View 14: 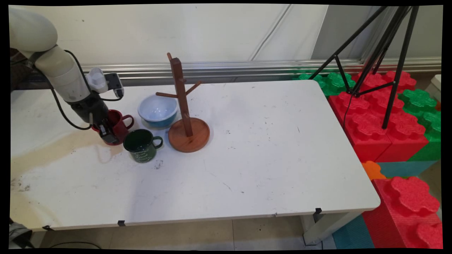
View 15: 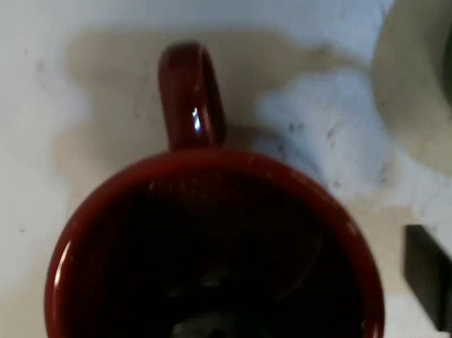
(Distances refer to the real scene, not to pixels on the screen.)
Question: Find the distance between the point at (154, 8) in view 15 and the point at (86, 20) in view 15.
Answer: The distance is about 3cm.

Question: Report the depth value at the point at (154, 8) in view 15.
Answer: I'd say 23cm.

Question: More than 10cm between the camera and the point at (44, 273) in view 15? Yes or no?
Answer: yes

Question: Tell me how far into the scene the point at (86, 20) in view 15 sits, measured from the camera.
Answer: It's about 23cm away.

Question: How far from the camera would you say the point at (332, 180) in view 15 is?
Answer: I'd estimate 24cm.

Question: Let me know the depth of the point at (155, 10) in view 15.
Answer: Estimated at 23cm.

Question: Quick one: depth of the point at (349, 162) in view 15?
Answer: About 24cm.

